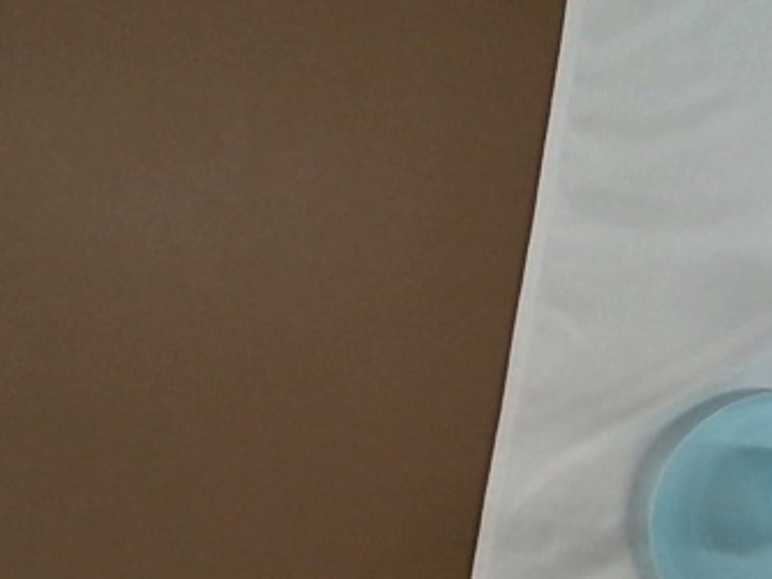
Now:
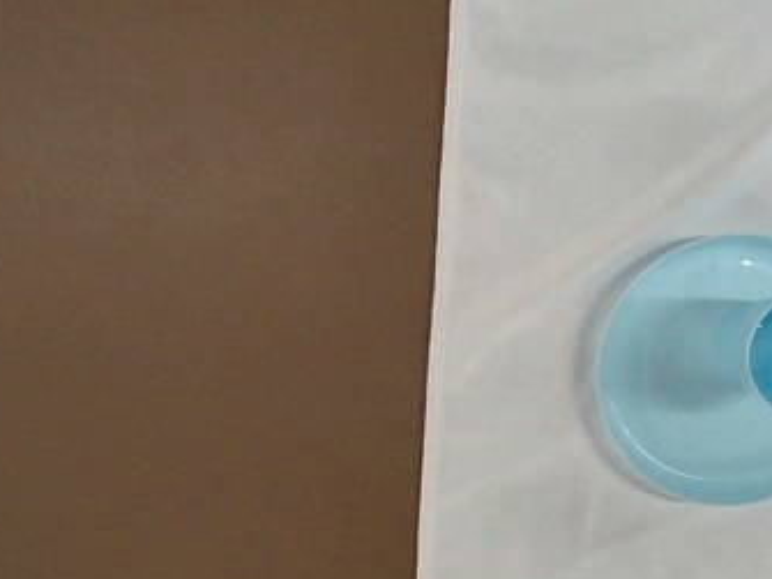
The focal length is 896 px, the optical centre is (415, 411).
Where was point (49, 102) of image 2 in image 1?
[148, 198]
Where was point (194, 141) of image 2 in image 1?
[284, 250]
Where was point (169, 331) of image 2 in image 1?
[238, 427]
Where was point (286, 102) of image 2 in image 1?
[377, 222]
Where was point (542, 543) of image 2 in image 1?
out of view
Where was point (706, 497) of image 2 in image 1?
out of view
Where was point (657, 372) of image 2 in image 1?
[708, 514]
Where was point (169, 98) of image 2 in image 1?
[264, 206]
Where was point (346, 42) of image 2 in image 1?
[441, 172]
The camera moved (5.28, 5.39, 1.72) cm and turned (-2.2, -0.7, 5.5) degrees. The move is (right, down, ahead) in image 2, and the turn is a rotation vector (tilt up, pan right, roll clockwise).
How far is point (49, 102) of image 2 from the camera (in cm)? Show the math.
In image 1: (148, 198)
Lens distortion: small
With the camera's turn undone = (148, 198) rotated by (2.2, 0.7, -5.5) degrees = (137, 189)
Disparity in x = 137 - 49 = 88 px
Pixels from centre = 137 - 415 = -278 px
Depth = (focal length × move right - pixels from centre × move ahead) / disparity = (896 × 5.28 - (-278) × 1.72) / 88 = (4730.88 - (-478.16)) / 88 = 5209.04 / 88 = 59.2 cm
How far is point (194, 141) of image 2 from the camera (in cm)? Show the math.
In image 1: (284, 250)
Lens distortion: small
With the camera's turn undone = (284, 250) rotated by (2.2, 0.7, -5.5) degrees = (278, 227)
Disparity in y = 227 - 141 = 86 px
Pixels from centre = 227 - 411 = -184 px
Depth = (focal length × move down - pixels from centre × move ahead) / disparity = (896 × 5.39 - (-184) × 1.72) / 86 = (4829.44 - (-316.48)) / 86 = 5145.92 / 86 = 59.8 cm
